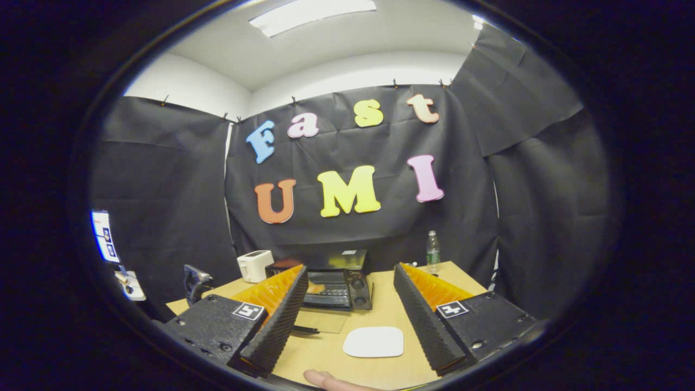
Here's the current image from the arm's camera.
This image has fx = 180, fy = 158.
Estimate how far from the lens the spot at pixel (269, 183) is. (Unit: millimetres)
Roughly 1113 millimetres
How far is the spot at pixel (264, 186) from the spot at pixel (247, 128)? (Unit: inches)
Roughly 28.0 inches
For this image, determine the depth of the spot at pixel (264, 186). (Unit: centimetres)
Roughly 111.0 centimetres
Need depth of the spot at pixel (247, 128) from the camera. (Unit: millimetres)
Roughly 1255 millimetres
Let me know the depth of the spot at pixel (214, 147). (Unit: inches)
Roughly 41.5 inches
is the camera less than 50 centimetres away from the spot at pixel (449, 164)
No
